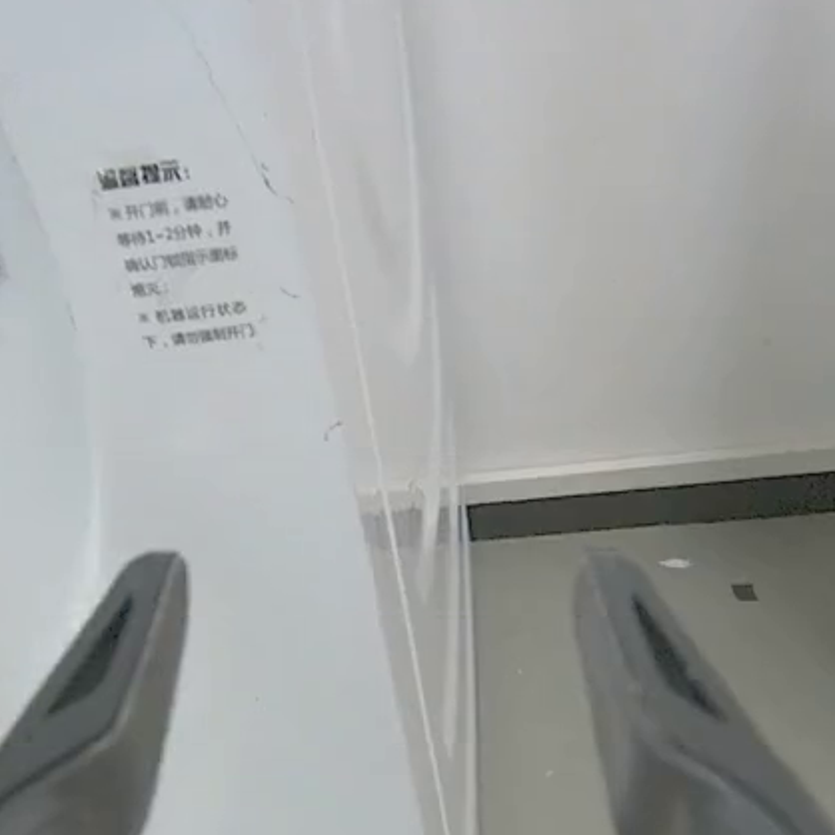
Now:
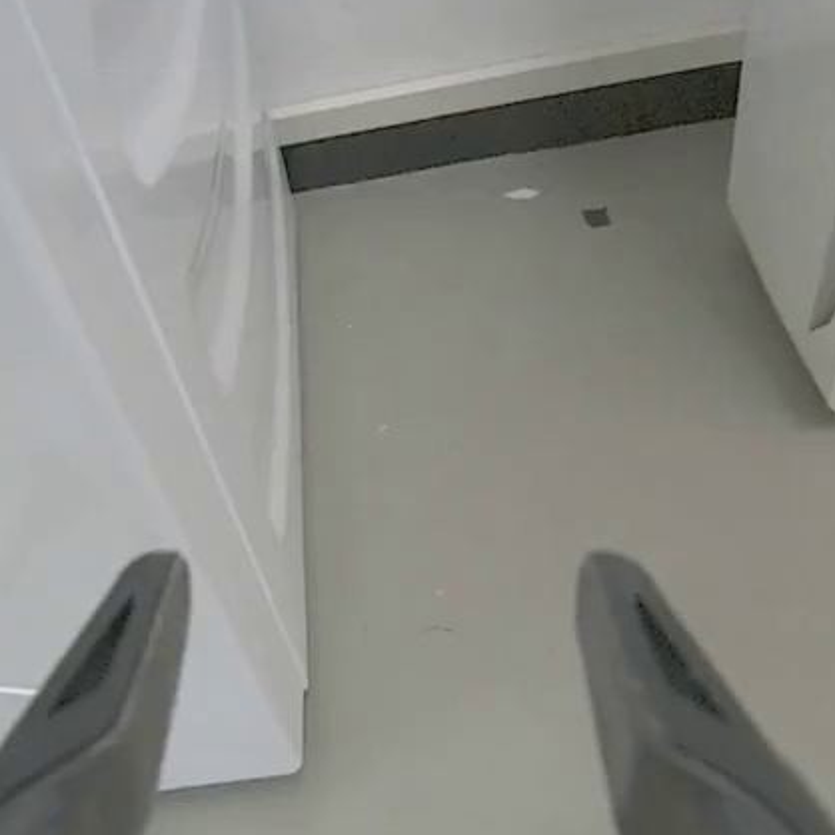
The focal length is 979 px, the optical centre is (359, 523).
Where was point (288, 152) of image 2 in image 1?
[473, 510]
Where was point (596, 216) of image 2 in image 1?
[744, 591]
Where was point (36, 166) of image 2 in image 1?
[397, 636]
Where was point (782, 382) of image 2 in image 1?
out of view
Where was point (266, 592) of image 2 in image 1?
out of view
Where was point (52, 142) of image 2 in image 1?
[400, 612]
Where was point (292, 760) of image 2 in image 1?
out of view
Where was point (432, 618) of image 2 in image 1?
out of view
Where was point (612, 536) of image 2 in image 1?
out of view
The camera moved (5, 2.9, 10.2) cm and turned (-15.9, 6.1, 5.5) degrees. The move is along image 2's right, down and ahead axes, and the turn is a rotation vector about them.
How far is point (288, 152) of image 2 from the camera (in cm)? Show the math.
In image 1: (473, 510)
Lens distortion: small
With the camera's turn undone = (473, 510) rotated by (15.9, -6.1, -5.5) degrees = (355, 225)
Parallax in y = 225 - 152 = 73 px
Pixels from centre = 225 - 523 = -298 px
Depth = (focal length × move down - pixels from centre × move ahead) / parallax = (979 × 2.9 - (-298) × 10.2) / 73 = (2839.1 - (-3039.6)) / 73 = 5878.7 / 73 = 80.5 cm
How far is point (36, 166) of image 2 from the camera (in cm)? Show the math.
In image 1: (397, 636)
Lens distortion: small
With the camera's turn undone = (397, 636) rotated by (15.9, -6.1, -5.5) degrees = (290, 363)
Parallax in x = 290 - 36 = 254 px
Pixels from centre = 290 - 359 = -69 px
Depth = (focal length × move right - pixels from centre × move ahead) / parallax = (979 × 5 - (-69) × 10.2) / 254 = (4895 - (-703.8)) / 254 = 5598.8 / 254 = 22.0 cm
